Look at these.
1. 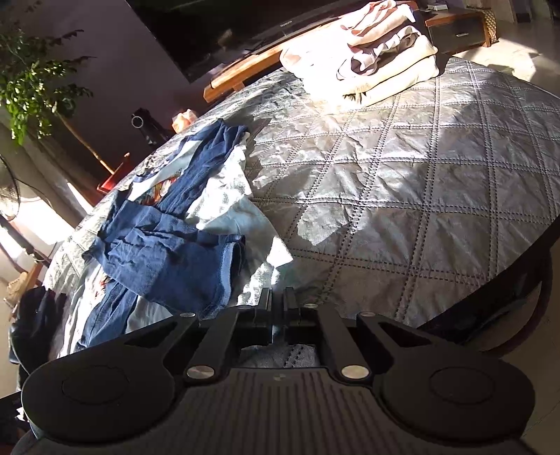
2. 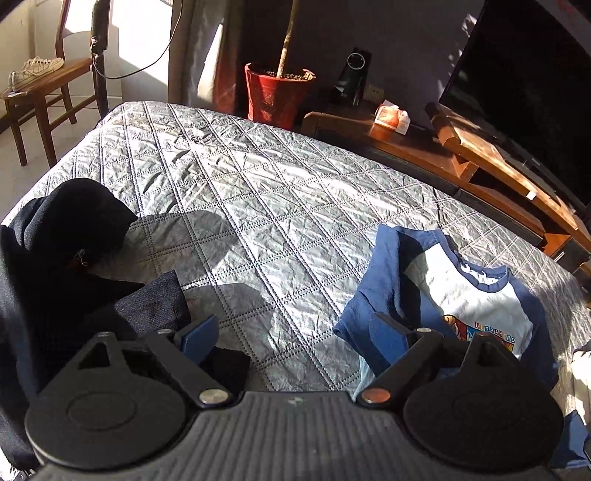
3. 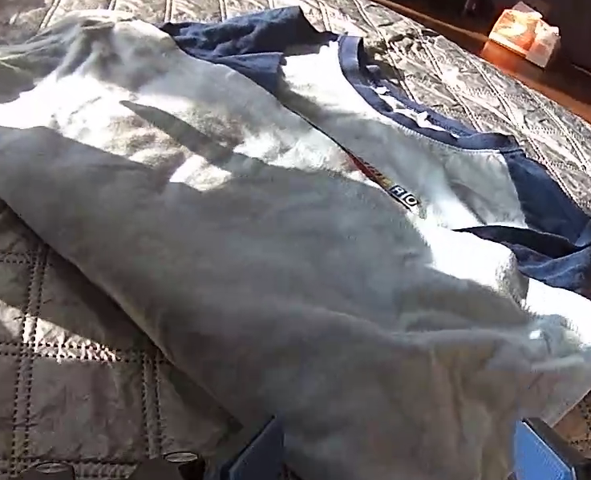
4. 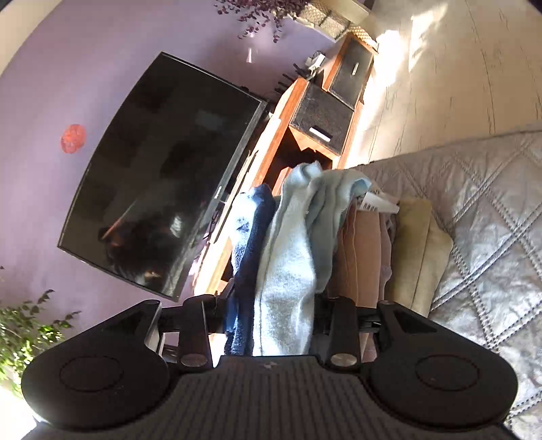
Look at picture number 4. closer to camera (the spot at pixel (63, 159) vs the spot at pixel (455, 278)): the spot at pixel (455, 278)
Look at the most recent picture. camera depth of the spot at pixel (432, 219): 14.9 cm
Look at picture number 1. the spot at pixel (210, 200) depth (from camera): 28.9 cm
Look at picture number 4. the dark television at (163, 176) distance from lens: 103.1 cm
